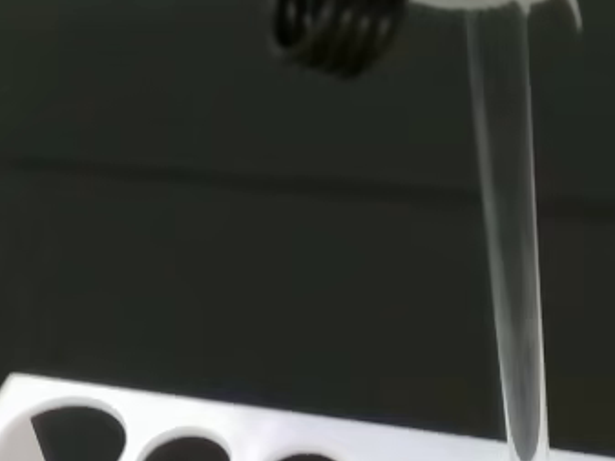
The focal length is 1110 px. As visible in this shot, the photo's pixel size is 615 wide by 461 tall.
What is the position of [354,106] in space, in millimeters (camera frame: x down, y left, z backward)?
(-59, -22, -530)

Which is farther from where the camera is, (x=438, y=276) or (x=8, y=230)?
(x=8, y=230)

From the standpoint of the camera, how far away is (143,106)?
21.34 inches

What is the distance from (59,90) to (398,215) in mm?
197

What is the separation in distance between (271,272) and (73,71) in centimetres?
19.2

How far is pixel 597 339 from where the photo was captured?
402 millimetres

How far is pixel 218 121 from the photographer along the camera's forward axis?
52.8cm

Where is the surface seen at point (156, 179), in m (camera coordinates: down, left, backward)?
(-0.023, 0.067, -0.496)

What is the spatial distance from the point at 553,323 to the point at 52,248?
0.673 ft

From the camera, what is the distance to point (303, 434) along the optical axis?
0.858 feet

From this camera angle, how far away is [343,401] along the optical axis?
0.386 metres

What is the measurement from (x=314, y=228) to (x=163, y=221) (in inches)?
2.55

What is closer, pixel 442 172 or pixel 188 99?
pixel 442 172

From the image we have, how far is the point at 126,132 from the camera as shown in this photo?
525mm

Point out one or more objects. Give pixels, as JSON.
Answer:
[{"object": "clear glass rod", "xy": [511, 308]}]

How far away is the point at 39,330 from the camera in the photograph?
16.72 inches

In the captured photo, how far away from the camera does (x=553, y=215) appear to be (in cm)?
45.8

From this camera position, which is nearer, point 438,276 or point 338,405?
point 338,405
